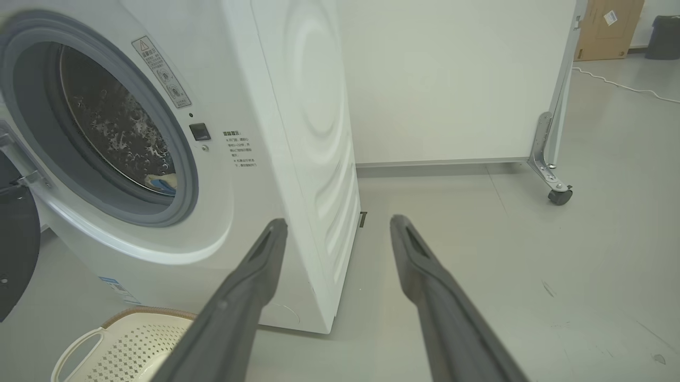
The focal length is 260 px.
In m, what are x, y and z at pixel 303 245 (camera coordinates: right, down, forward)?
(-0.055, 0.085, 0.398)

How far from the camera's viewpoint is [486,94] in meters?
0.817

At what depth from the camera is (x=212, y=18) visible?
0.231 metres

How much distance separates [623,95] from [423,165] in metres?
1.398

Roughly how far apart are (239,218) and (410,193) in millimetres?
695

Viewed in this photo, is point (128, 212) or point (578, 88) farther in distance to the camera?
point (578, 88)

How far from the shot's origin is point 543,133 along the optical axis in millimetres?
848

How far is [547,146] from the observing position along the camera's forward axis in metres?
0.875

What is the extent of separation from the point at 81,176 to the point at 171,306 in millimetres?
346

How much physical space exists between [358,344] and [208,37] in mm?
572

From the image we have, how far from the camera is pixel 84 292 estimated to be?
0.785 metres

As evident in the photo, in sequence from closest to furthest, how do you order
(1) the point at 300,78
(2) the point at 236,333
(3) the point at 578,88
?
(2) the point at 236,333
(1) the point at 300,78
(3) the point at 578,88

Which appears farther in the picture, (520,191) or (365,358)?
(520,191)

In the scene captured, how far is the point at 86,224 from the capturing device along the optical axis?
1.662ft

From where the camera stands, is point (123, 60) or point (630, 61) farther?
point (630, 61)

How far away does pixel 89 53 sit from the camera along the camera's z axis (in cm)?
28.7

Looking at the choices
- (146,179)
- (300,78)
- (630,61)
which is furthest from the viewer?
(630,61)

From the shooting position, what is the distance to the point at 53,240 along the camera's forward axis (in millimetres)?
1067

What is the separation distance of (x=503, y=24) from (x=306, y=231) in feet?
2.585

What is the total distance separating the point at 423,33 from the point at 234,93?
2.284 ft

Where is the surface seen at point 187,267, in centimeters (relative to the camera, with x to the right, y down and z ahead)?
(-28.8, 14.7, 49.1)

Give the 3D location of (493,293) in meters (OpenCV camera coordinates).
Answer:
(0.348, 0.236, 0.585)

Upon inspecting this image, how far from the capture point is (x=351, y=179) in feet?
2.406
